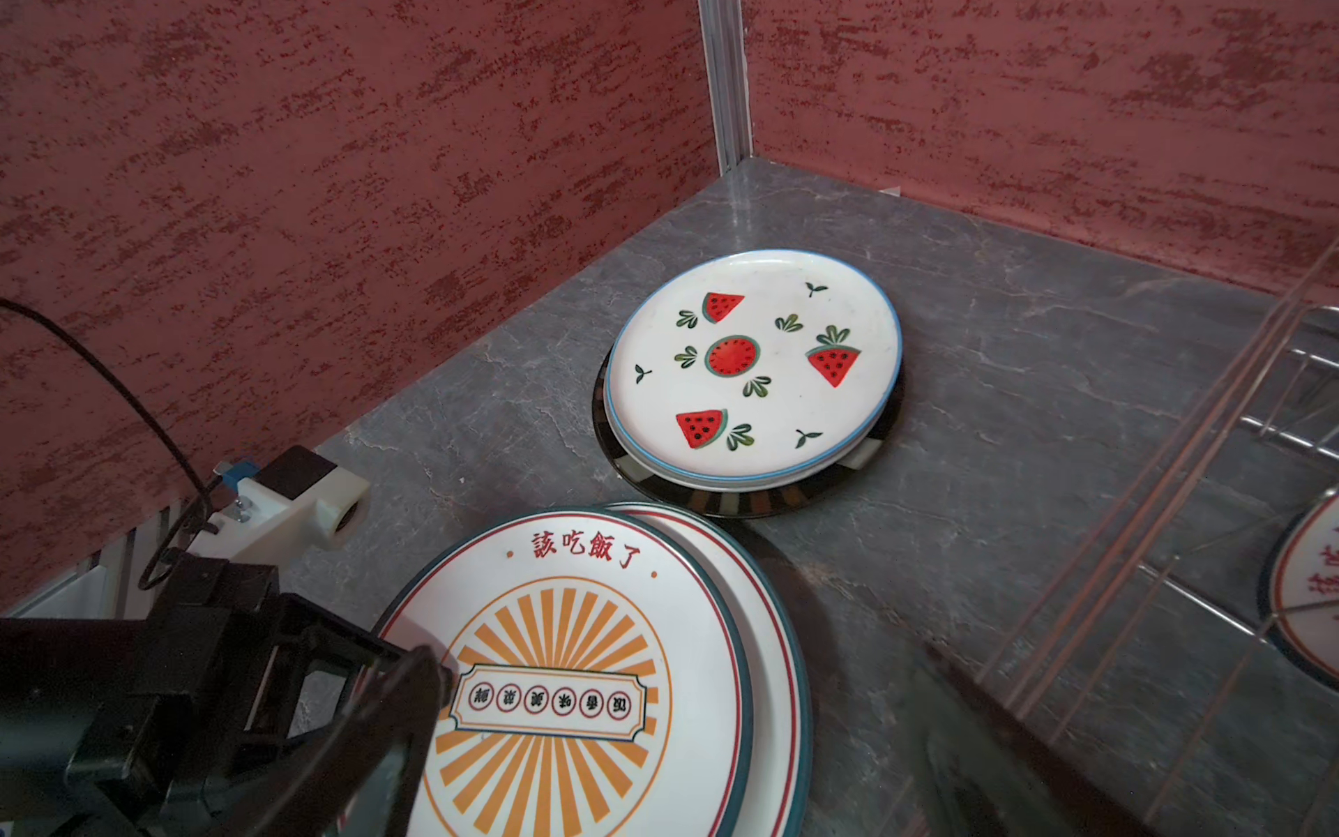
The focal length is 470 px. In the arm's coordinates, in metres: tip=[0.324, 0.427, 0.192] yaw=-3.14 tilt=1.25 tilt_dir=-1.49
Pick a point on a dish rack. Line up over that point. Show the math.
Dish rack: pixel (1062, 660)
Spot straight below the gripper: (746, 796)
Error right in the picture: about 0.150 m
Error up in the picture: about 0.048 m
Picture right, in the arm's axes = (cos(yaw), sin(yaw)) = (cos(-3.14), sin(-3.14)) = (-1.000, -0.002)
Picture up, in the arm's axes = (-sin(yaw), cos(yaw)) = (0.002, -1.000)
Move = error right * picture right + error up * picture up = 0.150 * (-1.000, -0.002) + 0.048 * (0.002, -1.000) = (-0.150, -0.048) m
Goal = tip + move = (0.324, 0.427) + (-0.150, -0.048) = (0.174, 0.379) m
Length of the move = sqrt((-0.150)^2 + (-0.048)^2) = 0.157 m
Lined up already (within 0.02 m)? 0.157 >= 0.02, so no
